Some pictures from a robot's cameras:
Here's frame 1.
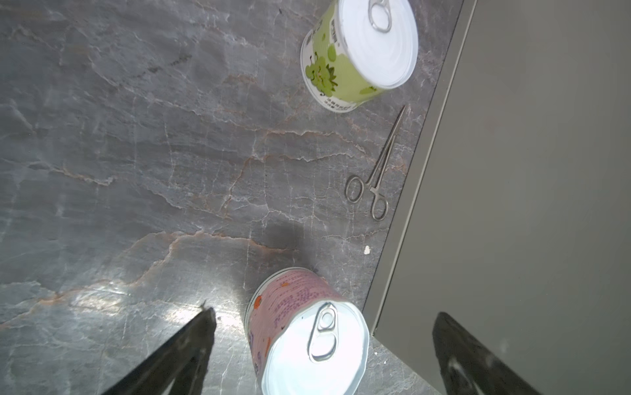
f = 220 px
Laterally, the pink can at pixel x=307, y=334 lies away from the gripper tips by 0.3 inches left.
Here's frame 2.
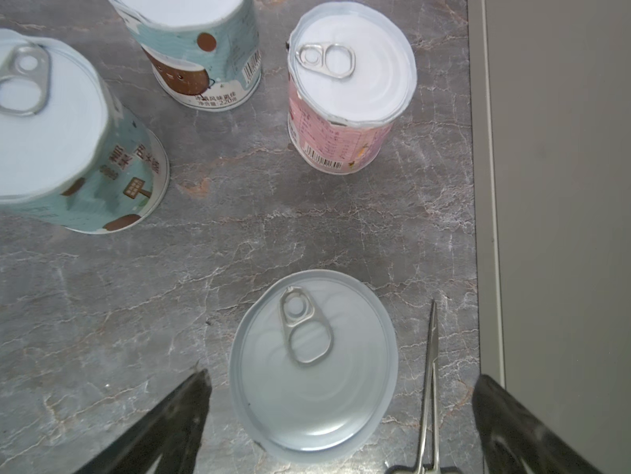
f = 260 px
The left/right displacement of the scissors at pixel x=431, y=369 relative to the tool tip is 2.6 inches right.
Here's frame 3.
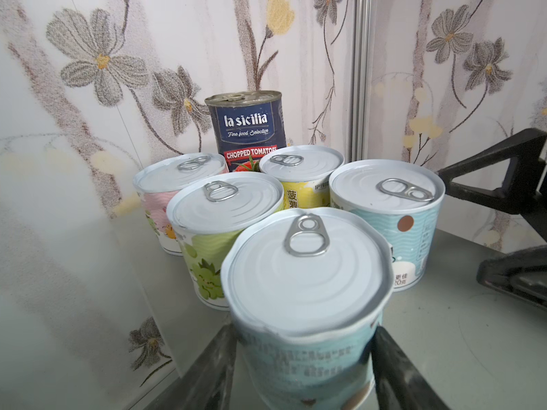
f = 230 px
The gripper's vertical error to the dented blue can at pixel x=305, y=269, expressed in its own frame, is 1.1 inches up.
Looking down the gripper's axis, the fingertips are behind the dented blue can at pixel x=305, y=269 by 0.2 inches.
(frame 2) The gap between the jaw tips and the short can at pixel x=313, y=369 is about 1.0 inches.
